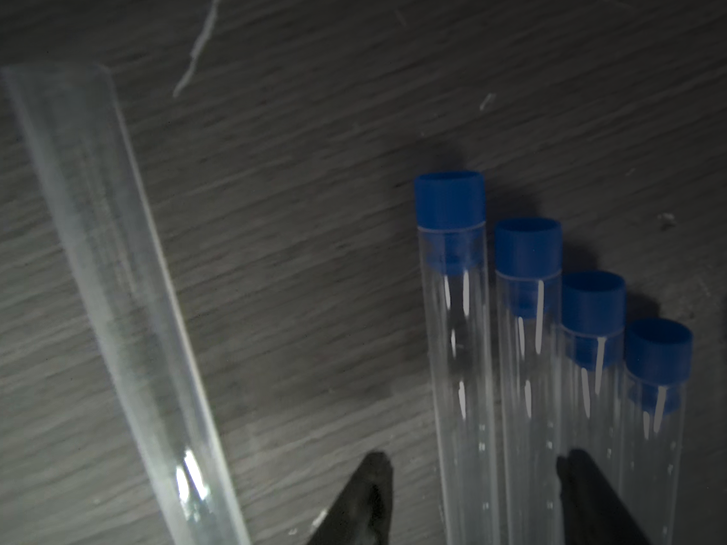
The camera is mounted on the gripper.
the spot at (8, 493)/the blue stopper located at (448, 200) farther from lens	the spot at (8, 493)
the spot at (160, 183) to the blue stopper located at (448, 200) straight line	6.4 cm
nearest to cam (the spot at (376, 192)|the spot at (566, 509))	the spot at (566, 509)
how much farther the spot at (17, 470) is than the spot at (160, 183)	2.6 cm
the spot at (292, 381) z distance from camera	11.8 cm
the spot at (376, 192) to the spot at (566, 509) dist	7.3 cm
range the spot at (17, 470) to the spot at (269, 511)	6.0 cm
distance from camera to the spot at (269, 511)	13.0 cm
